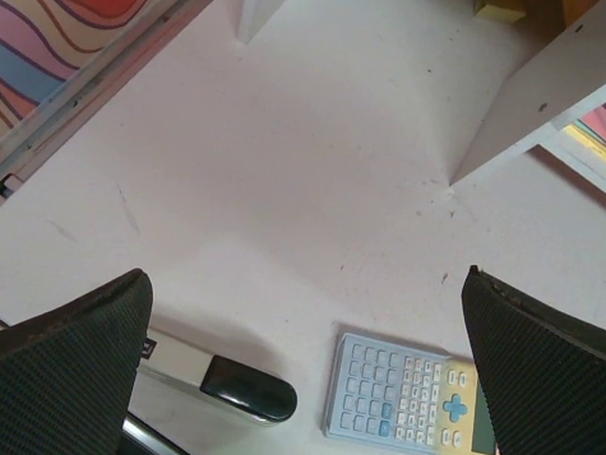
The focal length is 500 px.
true distance the surface at x=545, y=274 to the surface at x=100, y=208 (centimetres) = 40.7
measured depth of the surface at x=410, y=258 (centimetres) = 44.8
dist the surface at x=410, y=258 to the surface at x=375, y=231 (centimetres) = 3.9
measured depth of the surface at x=545, y=274 (centimetres) = 47.8
